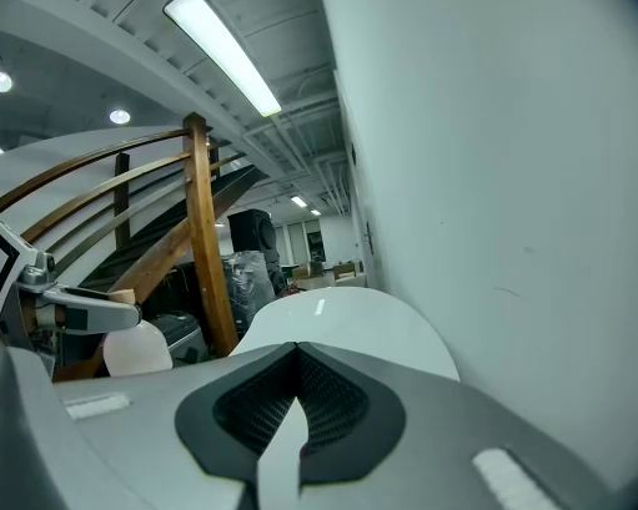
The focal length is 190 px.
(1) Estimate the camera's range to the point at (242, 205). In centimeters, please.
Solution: 329.6 cm.
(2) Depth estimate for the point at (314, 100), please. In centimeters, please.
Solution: 135.6 cm.
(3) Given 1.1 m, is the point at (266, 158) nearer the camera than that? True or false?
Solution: False.
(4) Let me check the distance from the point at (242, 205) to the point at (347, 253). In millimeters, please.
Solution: 2360 mm.
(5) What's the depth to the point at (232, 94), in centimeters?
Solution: 128.7 cm.
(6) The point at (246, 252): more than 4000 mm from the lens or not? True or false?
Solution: False.
